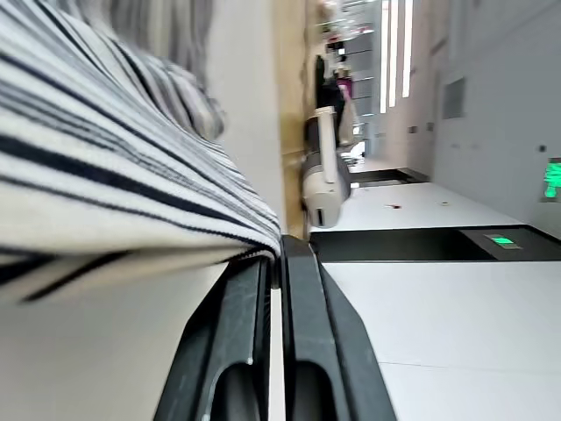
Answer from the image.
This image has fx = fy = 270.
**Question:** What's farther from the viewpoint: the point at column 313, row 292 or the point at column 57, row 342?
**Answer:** The point at column 57, row 342

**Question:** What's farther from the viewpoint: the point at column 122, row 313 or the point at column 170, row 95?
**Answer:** The point at column 170, row 95

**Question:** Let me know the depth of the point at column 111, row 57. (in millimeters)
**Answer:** 96 millimetres

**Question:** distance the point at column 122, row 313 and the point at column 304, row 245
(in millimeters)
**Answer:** 79 millimetres

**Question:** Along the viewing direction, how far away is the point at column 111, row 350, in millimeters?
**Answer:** 109 millimetres

